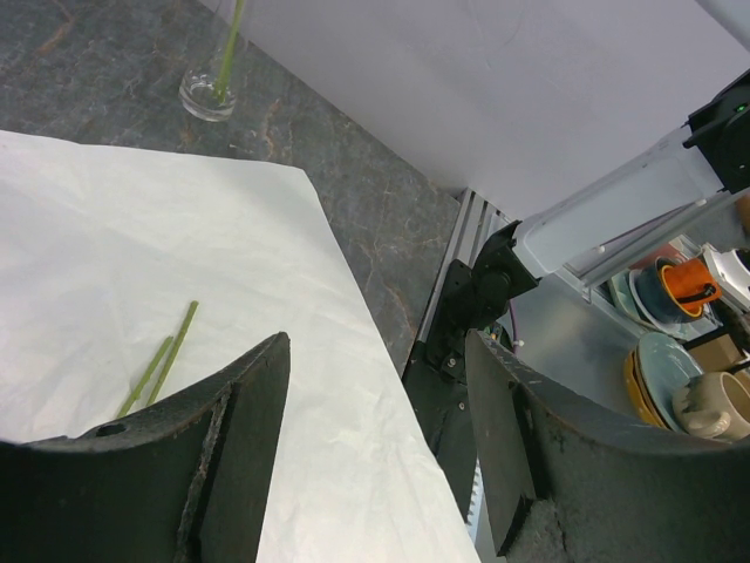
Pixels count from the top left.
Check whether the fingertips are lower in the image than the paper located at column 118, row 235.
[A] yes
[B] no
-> [A] yes
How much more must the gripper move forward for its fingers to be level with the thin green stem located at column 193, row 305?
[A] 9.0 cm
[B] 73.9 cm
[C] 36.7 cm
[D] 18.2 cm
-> [D] 18.2 cm
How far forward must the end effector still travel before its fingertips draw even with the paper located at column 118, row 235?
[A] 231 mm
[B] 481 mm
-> [A] 231 mm
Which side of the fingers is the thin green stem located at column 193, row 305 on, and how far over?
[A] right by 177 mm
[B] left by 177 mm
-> [B] left by 177 mm
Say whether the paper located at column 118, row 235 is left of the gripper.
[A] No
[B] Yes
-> [B] Yes
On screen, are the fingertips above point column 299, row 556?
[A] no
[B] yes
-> [B] yes
